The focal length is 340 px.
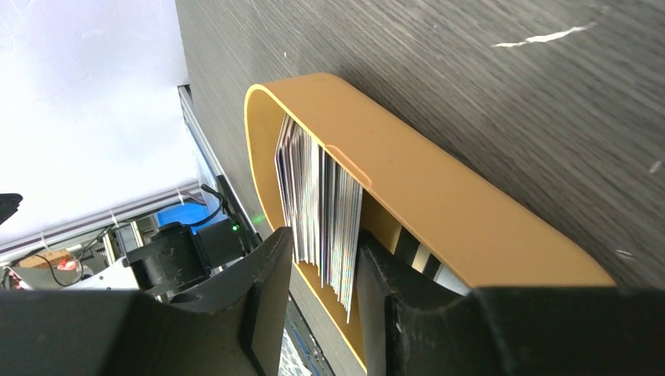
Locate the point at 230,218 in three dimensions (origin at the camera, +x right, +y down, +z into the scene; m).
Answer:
(-0.145, 0.039, 0.506)

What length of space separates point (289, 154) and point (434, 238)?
8.9 cm

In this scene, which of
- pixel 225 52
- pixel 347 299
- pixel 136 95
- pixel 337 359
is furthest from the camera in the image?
pixel 136 95

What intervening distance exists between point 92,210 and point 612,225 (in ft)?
2.881

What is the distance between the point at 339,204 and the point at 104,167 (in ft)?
2.286

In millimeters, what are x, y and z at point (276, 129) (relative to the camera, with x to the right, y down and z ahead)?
(-28, -34, 186)

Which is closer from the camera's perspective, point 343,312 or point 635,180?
point 635,180

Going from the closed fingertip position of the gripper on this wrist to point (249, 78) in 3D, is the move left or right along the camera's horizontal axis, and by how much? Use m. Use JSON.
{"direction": "left", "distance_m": 0.064}

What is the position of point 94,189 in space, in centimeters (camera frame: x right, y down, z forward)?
(-48.6, -0.5, 69.9)

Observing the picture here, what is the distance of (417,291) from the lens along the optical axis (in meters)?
0.077

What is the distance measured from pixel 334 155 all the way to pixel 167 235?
400 millimetres

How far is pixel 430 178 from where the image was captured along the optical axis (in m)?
0.107

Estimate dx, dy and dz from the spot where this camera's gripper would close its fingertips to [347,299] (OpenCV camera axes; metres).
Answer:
(0.012, 0.034, 0.015)

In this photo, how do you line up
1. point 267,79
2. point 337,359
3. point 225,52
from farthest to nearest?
point 337,359 → point 225,52 → point 267,79

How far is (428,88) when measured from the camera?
0.126 metres

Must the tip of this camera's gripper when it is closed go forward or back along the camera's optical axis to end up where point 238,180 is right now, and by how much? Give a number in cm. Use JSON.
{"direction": "forward", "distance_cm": 31.1}

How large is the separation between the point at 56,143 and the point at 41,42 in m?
0.185

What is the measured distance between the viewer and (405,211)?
94 mm

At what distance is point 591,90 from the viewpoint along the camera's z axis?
8.2cm

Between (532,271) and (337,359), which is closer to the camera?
(532,271)

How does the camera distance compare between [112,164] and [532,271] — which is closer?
[532,271]

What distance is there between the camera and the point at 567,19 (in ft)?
0.268

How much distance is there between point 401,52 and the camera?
0.132m

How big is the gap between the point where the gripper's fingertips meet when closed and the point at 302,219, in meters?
0.021

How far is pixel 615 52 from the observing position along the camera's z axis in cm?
7.6

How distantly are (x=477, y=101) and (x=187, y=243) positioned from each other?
42.2 centimetres

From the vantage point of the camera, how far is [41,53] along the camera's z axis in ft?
1.554
